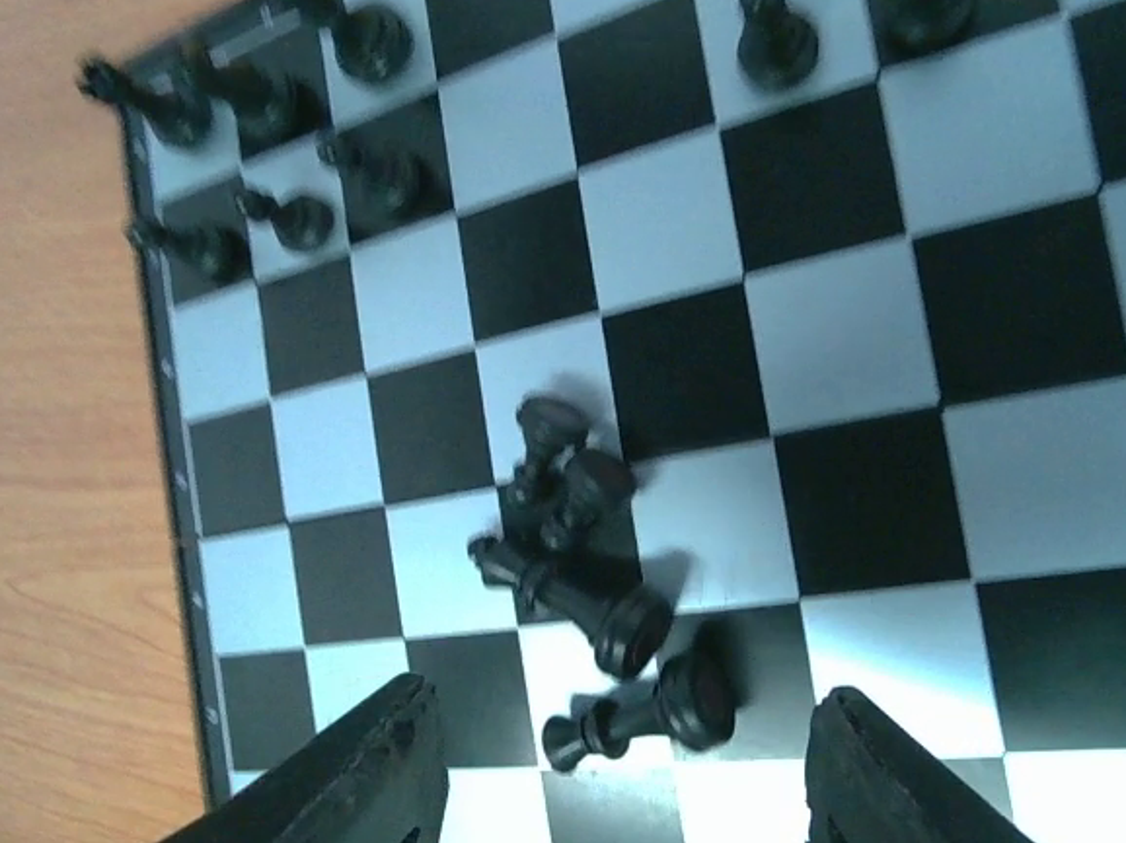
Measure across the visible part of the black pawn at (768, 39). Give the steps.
Actual span: about 1.4 cm
Opposite edges: (741, 39), (817, 39)
Span in the image = 817 - 741 = 76 px
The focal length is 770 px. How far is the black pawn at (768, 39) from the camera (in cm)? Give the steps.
Depth = focal length * actual span / span in the image = 770 * 1.4 / 76 = 14.2 cm
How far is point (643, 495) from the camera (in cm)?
16.0
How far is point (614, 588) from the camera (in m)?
0.163
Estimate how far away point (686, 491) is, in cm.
15.7
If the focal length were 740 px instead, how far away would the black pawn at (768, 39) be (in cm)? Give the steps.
Depth = focal length * actual span / span in the image = 740 * 1.4 / 76 = 13.6 cm
